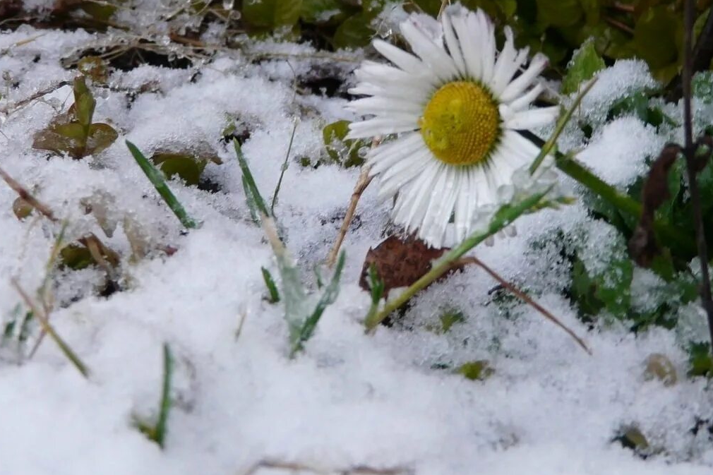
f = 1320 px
Q: What's the grasp width for the white daisy flower? I need it in centimetres. Just the number.
A: 2.3
Q: Need depth of the white daisy flower from the camera. I need it in centimetres. Just the number.
A: 15.2
Q: How far away does the withered leaf at (650, 204) sit from the point where this was shot? I need it in centimetres. Just the number.
A: 13.4
